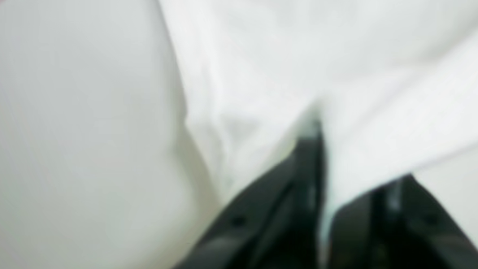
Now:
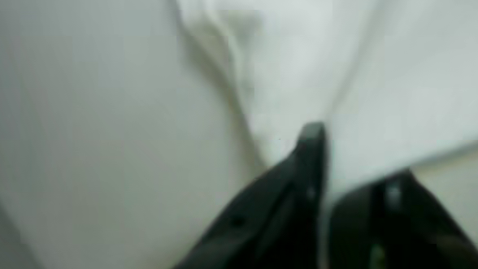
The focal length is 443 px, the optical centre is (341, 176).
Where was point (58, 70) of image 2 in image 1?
[23, 130]
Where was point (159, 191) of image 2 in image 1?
out of view
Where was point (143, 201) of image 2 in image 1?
out of view
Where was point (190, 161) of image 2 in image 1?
[140, 248]
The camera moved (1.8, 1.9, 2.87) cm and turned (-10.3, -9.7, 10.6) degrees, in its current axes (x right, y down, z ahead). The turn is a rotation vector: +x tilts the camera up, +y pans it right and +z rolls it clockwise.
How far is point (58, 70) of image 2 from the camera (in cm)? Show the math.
Match in image 1: (23, 130)
Lens distortion: small
Without the rotation = (23, 130) rotated by (10.3, 9.7, -10.6) degrees = (110, 105)
Shift in x = 110 - 58 = 52 px
Pixels from centre = 110 - 341 = -231 px
Depth = (focal length * move right - pixels from centre * move ahead) / shift = (443 * 1.8 - (-231) * 2.87) / 52 = (797.4 - (-662.97)) / 52 = 1460.37 / 52 = 28.1 cm
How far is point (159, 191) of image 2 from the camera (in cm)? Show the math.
Match in image 1: out of view, so can't triangulate
Depth by eye: about 26.7 cm
